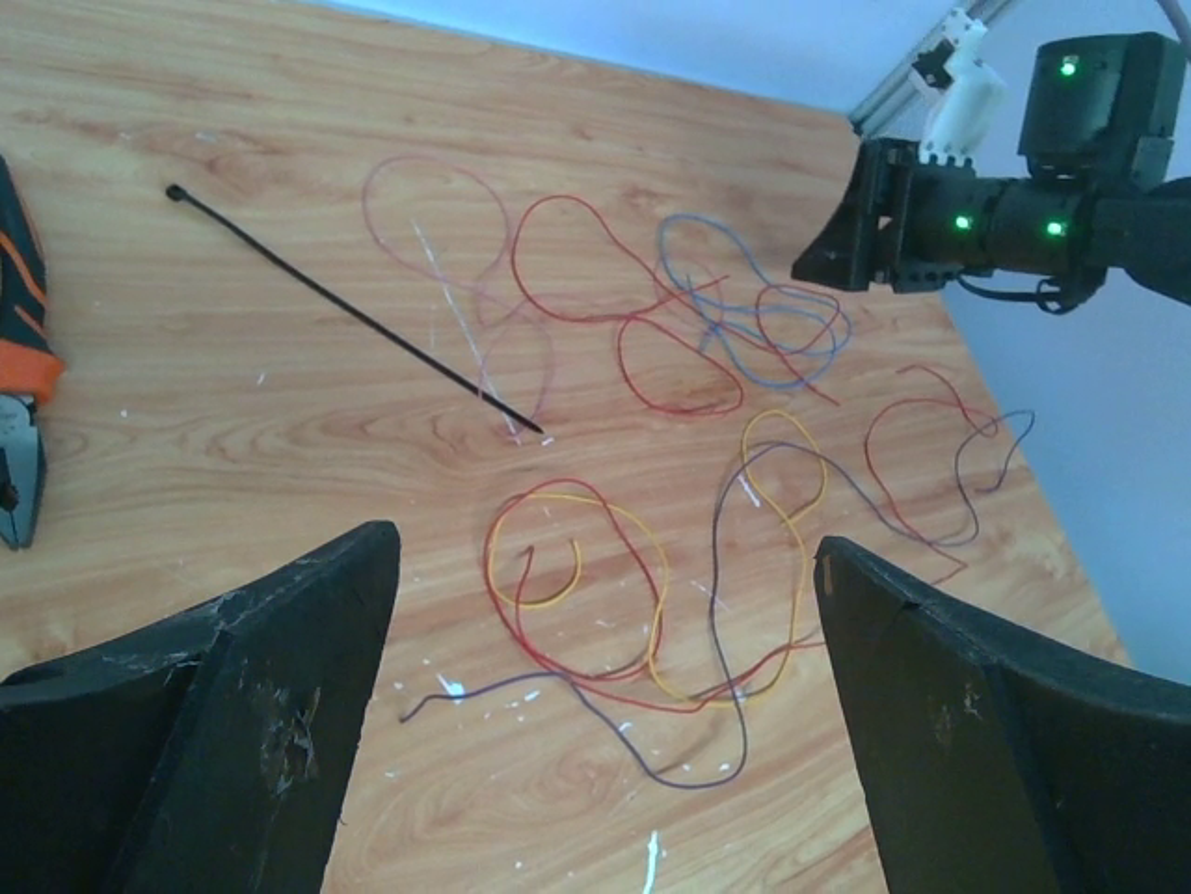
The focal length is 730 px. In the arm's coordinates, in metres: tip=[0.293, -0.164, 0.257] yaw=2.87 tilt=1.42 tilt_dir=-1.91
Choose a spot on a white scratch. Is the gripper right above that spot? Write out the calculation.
White scratch: pixel (652, 865)
Spot straight below the gripper: (375, 724)
Gap right in the image ≈ 0.153 m
Gap up in the image ≈ -0.054 m
Image right, in the arm's axes = (cos(yaw), sin(yaw)) = (cos(2.87), sin(2.87)) = (-0.963, 0.268)
Image up, in the arm's axes = (-sin(yaw), cos(yaw)) = (-0.268, -0.963)
Move = gap right × image right + gap up × image up = 0.153 × (-0.963, 0.268) + (-0.054) × (-0.268, -0.963) = (-0.133, 0.093) m
Goal = tip + move = (0.293, -0.164) + (-0.133, 0.093) = (0.160, -0.071) m
Distance to move = √((-0.133)² + 0.093²) = 0.162 m
Lined up (within 0.02 m)? 0.162 ≥ 0.02, so no
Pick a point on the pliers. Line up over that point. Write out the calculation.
Pliers: pixel (30, 371)
Spot straight below the gripper: (375, 724)
Gap right in the image ≈ -0.177 m
Gap up in the image ≈ 0.123 m
Image right, in the arm's axes = (cos(yaw), sin(yaw)) = (cos(2.87), sin(2.87)) = (-0.963, 0.268)
Image up, in the arm's axes = (-sin(yaw), cos(yaw)) = (-0.268, -0.963)
Move = gap right × image right + gap up × image up = -0.177 × (-0.963, 0.268) + 0.123 × (-0.268, -0.963) = (0.137, -0.166) m
Goal = tip + move = (0.293, -0.164) + (0.137, -0.166) = (0.430, -0.330) m
Distance to move = √(0.137² + (-0.166)²) = 0.215 m
Already lined up (within 0.02 m)? 0.215 ≥ 0.02, so no
